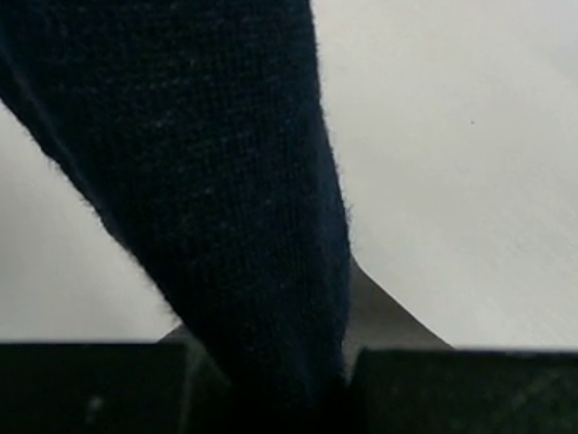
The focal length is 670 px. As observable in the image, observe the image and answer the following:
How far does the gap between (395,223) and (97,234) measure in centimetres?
12.5

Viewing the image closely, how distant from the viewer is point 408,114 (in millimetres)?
325

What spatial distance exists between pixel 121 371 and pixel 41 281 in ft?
0.800

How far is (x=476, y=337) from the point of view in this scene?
270 mm

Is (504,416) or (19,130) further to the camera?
(19,130)

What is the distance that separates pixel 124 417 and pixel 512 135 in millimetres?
319

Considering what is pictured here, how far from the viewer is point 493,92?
0.340m

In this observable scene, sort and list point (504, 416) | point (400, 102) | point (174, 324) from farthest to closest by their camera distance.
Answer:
point (400, 102)
point (174, 324)
point (504, 416)

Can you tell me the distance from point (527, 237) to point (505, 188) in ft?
0.087

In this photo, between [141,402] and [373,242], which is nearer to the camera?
[141,402]

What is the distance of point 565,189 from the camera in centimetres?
31.3

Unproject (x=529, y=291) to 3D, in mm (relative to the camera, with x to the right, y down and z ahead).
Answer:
(102, 32, 283)

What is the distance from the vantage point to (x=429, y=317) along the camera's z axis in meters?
0.273

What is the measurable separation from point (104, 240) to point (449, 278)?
0.143 m

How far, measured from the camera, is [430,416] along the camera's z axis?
0.034 metres

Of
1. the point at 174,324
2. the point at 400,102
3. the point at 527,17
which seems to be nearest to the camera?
the point at 174,324

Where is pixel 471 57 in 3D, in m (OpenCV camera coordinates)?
(0.099, -0.086, 0.351)

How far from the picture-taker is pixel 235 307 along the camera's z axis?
0.065 metres

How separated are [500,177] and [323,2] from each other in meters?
0.137

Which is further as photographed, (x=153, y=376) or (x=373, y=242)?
(x=373, y=242)

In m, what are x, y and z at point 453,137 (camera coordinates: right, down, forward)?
(0.080, -0.039, 0.322)

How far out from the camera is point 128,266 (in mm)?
271

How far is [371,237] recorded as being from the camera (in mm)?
289
